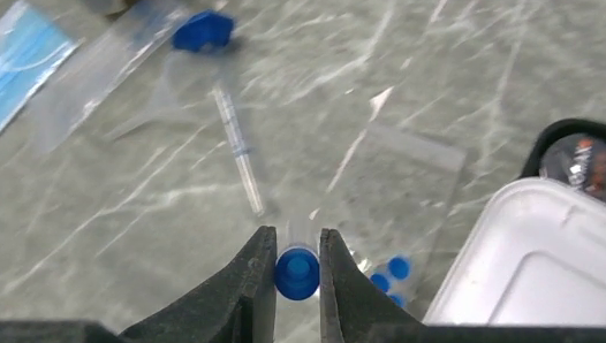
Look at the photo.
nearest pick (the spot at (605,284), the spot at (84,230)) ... The spot at (605,284).
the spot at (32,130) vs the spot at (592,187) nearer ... The spot at (592,187).
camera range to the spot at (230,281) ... 0.099 meters.
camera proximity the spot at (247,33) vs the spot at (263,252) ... The spot at (263,252).
